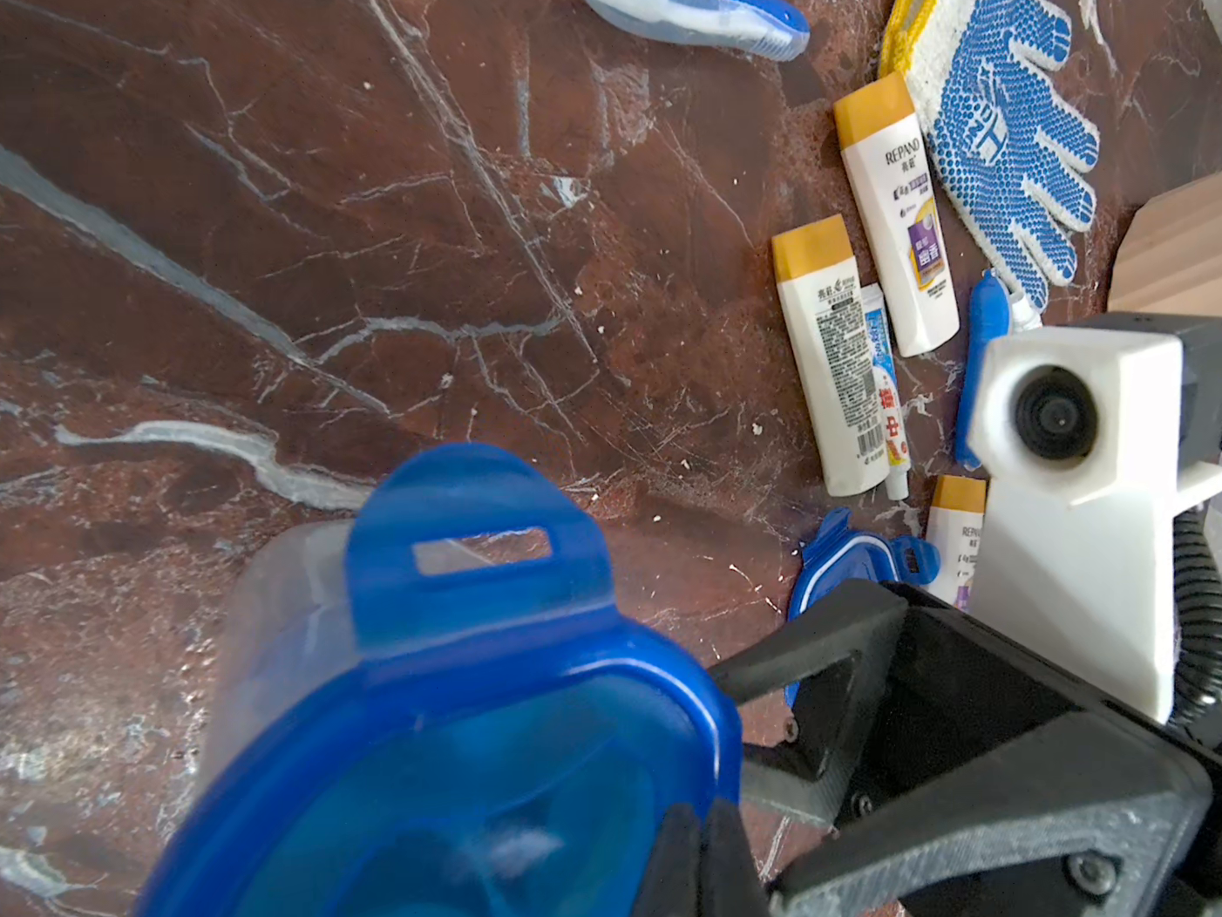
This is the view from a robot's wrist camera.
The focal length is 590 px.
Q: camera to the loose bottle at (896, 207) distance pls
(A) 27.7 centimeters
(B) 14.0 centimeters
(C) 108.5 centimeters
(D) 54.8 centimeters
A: (A) 27.7 centimeters
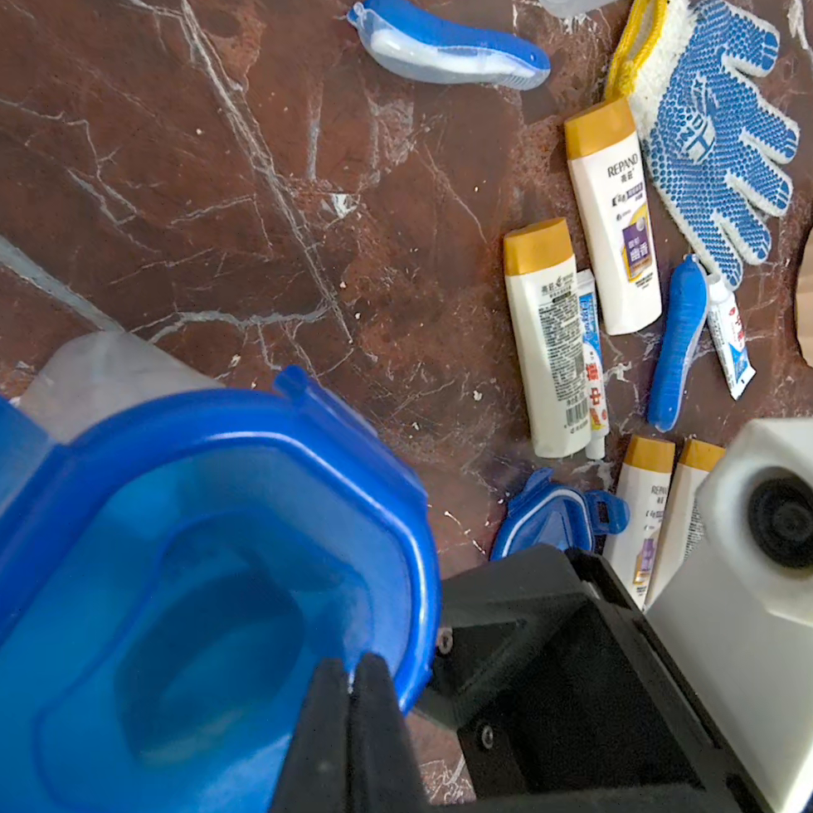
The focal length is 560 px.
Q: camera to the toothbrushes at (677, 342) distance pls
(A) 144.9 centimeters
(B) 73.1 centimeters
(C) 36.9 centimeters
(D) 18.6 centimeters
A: (C) 36.9 centimeters
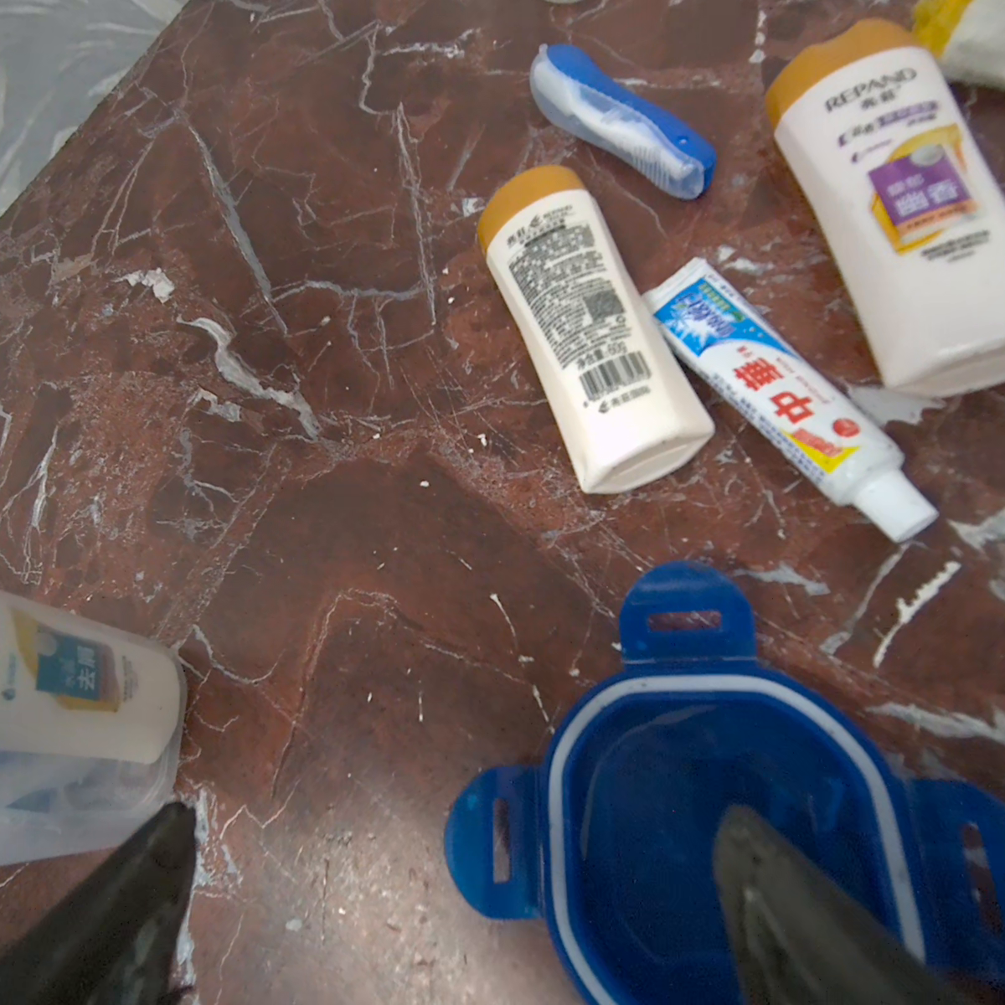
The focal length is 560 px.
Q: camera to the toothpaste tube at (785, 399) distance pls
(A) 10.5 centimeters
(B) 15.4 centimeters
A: (B) 15.4 centimeters
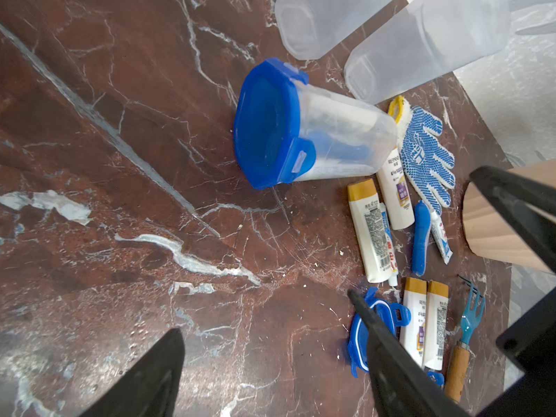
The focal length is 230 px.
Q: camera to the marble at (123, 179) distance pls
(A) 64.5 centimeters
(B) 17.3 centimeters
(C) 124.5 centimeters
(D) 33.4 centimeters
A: (B) 17.3 centimeters
